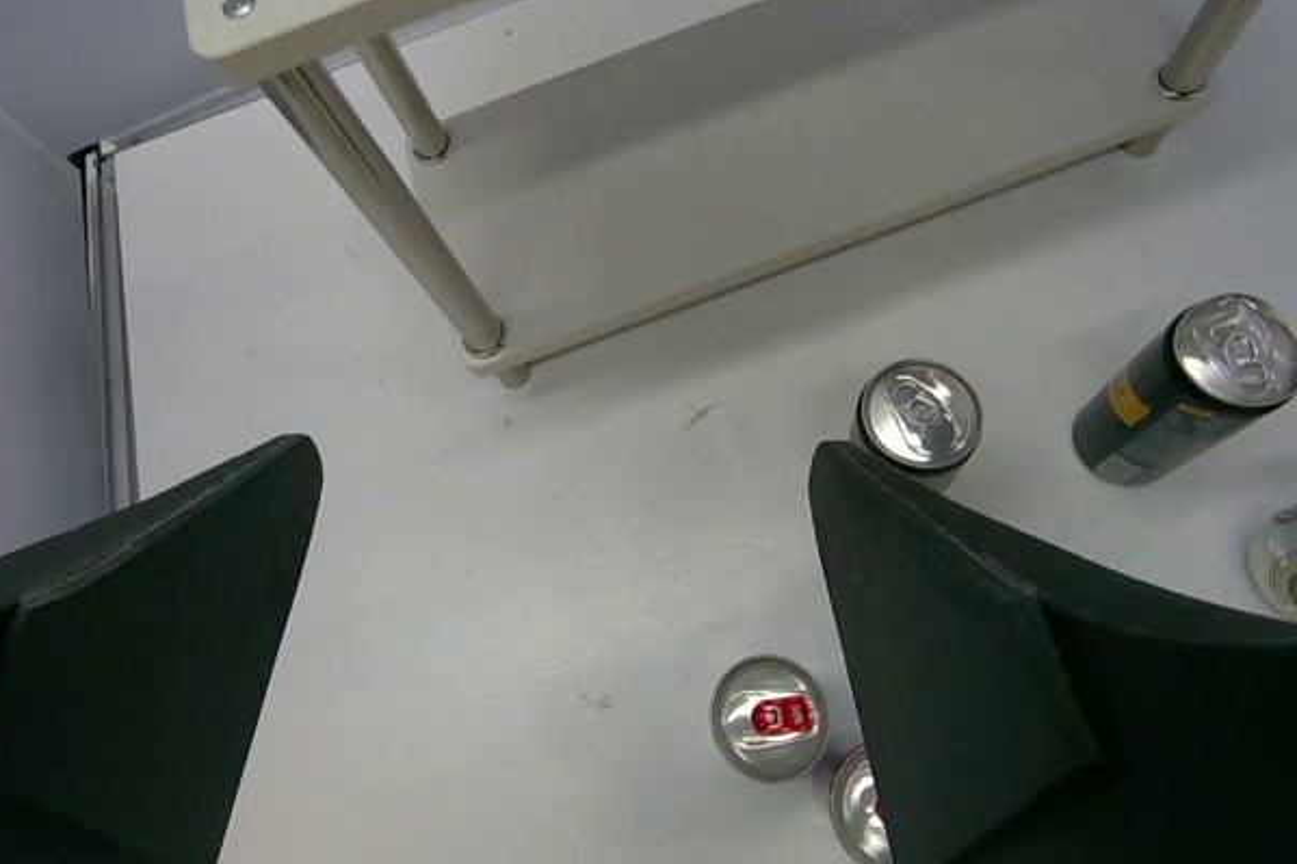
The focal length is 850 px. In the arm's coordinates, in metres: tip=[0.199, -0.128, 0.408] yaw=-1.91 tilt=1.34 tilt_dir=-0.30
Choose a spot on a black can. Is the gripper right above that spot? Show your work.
Black can: pixel (1217, 371)
Where the gripper would land: (683, 674)
Error right in the image ≈ 0.250 m
Error up in the image ≈ 0.109 m
Image right, in the arm's axes = (cos(yaw), sin(yaw)) = (cos(-1.91), sin(-1.91)) = (-0.333, -0.943)
Image up, in the arm's axes = (-sin(yaw), cos(yaw)) = (0.943, -0.333)
Move = error right * image right + error up * image up = 0.250 * (-0.333, -0.943) + 0.109 * (0.943, -0.333) = (0.020, -0.272) m
Target = tip + move = (0.199, -0.128) + (0.020, -0.272) = (0.219, -0.400) m
Length of the move = sqrt(0.020^2 + (-0.272)^2) = 0.273 m
Lined up (within 0.02 m)? 0.273 >= 0.02, so no
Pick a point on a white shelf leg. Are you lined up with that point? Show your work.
White shelf leg: pixel (380, 57)
Where the gripper would land: (683, 674)
Error right in the image ≈ -0.160 m
Error up in the image ≈ 0.332 m
Image right, in the arm's axes = (cos(yaw), sin(yaw)) = (cos(-1.91), sin(-1.91)) = (-0.333, -0.943)
Image up, in the arm's axes = (-sin(yaw), cos(yaw)) = (0.943, -0.333)
Move = error right * image right + error up * image up = -0.160 * (-0.333, -0.943) + 0.332 * (0.943, -0.333) = (0.366, 0.040) m
Target = tip + move = (0.199, -0.128) + (0.366, 0.040) = (0.565, -0.088) m
Length of the move = sqrt(0.366^2 + 0.040^2) = 0.368 m
Lined up (within 0.02 m)? 0.368 >= 0.02, so no
